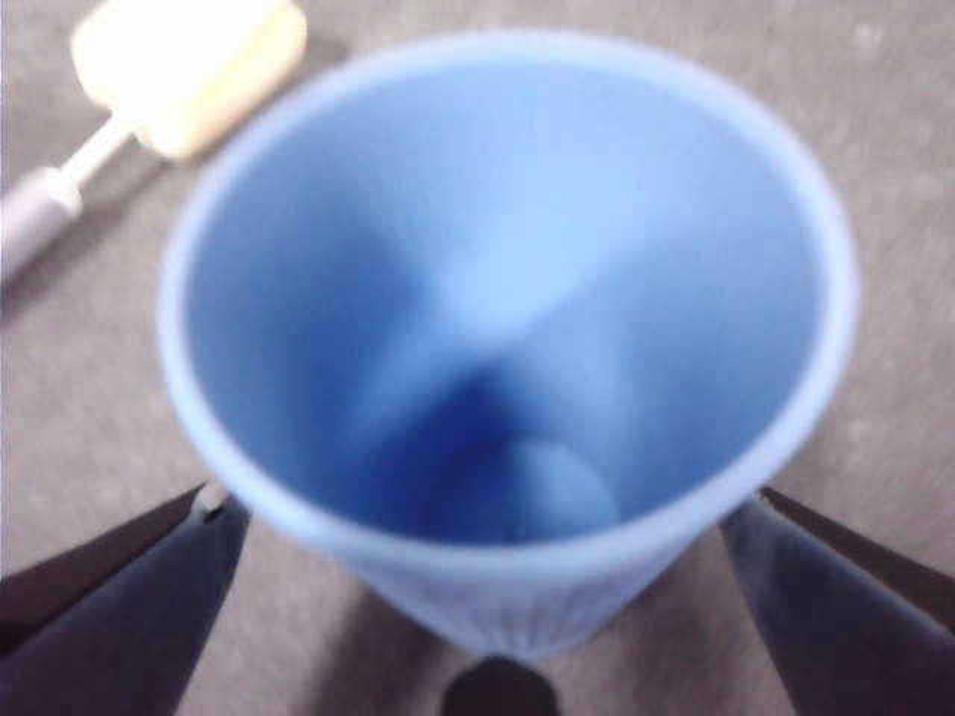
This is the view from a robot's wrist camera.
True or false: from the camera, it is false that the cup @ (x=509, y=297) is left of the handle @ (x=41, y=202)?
true

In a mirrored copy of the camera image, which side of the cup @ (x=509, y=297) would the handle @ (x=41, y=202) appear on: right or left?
right

